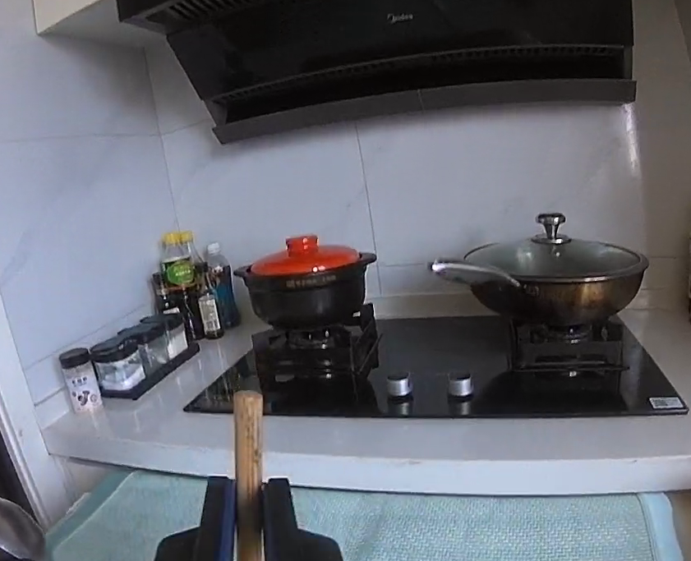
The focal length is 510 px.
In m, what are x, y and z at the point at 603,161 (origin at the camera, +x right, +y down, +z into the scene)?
(0.557, -0.267, 0.962)

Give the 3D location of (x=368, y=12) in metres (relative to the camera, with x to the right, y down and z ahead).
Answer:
(0.063, -0.491, 0.834)

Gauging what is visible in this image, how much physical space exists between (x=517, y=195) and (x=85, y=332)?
919 millimetres

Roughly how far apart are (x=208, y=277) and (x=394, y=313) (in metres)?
0.430

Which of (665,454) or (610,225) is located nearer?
(665,454)

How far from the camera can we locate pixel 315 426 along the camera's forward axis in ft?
2.183

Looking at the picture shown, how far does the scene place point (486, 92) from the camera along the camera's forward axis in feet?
2.983

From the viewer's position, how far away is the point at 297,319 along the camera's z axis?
2.785 feet

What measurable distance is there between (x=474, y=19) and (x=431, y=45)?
3.88 inches

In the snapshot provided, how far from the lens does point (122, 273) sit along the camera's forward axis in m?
0.994

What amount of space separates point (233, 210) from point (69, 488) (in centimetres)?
72.7

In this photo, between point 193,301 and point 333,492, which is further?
point 193,301

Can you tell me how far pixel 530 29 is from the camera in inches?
31.56

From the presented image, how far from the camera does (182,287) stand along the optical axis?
43.17 inches

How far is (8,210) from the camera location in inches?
27.89

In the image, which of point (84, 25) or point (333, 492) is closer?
point (333, 492)

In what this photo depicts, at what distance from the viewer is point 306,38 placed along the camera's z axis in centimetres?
88.2

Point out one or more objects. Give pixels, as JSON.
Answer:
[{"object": "spoon", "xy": [6, 524]}]
